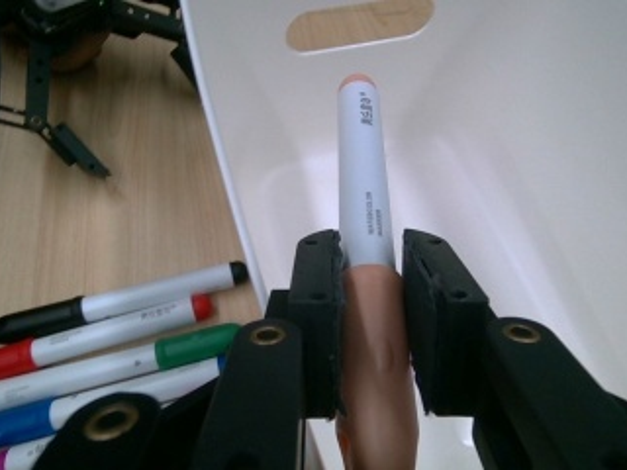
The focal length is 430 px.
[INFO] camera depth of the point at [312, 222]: 10.8 inches
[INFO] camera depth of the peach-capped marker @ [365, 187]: 4.4 inches
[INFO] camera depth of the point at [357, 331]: 3.4 inches
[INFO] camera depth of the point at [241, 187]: 10.6 inches
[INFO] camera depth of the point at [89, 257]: 10.3 inches
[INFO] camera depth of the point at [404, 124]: 11.6 inches
